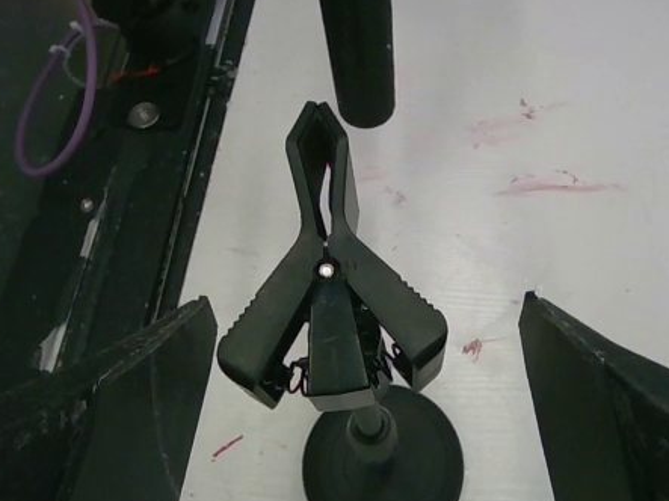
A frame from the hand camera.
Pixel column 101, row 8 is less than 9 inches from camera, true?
No
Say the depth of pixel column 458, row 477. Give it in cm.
39.3 centimeters
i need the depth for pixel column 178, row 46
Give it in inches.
23.0 inches
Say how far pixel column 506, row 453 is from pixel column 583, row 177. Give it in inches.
9.5 inches
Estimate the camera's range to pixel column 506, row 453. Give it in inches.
15.8 inches
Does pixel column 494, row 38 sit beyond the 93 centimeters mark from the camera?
No
